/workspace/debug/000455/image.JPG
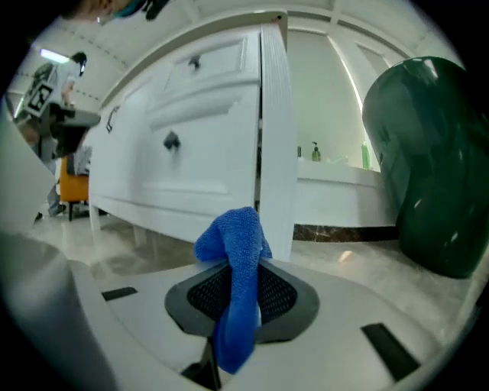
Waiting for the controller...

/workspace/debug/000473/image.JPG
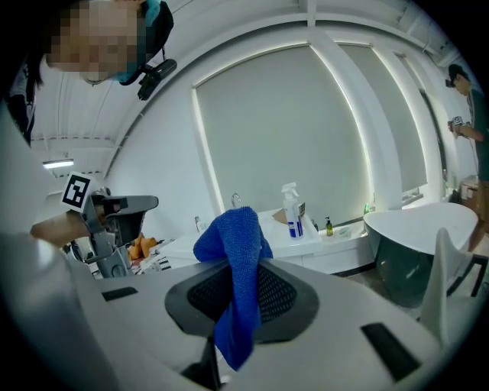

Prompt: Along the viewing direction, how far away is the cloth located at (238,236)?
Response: Roughly 3.6 inches

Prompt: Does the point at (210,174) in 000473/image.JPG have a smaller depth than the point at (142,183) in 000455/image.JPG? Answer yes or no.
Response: No

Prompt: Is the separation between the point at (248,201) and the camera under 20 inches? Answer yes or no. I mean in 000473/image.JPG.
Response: No

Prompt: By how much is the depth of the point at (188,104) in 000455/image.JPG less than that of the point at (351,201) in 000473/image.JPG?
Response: 27.0 inches

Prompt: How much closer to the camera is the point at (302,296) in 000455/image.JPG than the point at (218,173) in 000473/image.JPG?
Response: 45.7 inches

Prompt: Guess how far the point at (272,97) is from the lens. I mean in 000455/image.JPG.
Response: Roughly 5.7 inches

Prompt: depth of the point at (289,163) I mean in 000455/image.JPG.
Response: Roughly 5.9 inches

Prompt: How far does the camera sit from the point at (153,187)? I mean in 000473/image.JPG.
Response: Roughly 54.2 inches

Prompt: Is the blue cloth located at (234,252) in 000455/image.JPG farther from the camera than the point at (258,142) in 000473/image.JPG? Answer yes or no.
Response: No

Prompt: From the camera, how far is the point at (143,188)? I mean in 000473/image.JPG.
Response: Roughly 58.6 inches

